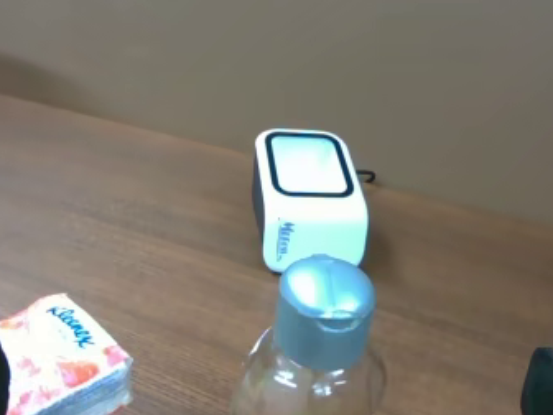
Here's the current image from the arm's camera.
Operator: Comparing the silver cap near 311,359 with the white box-shaped barcode scanner near 310,198, which one lies closer to the fingertips of the gripper?
Robot: The silver cap.
Operator: in the frame, does the small pink printed carton near 27,366 sit left or right of the white box-shaped barcode scanner near 310,198?
Robot: Left.
Operator: To reach the white box-shaped barcode scanner near 310,198 in this image, which way should the small pink printed carton near 27,366 go vertically?
Robot: Up.
Operator: Against the small pink printed carton near 27,366, is the white box-shaped barcode scanner near 310,198 farther from or nearer to the camera? Reply farther or closer.
Robot: Farther.
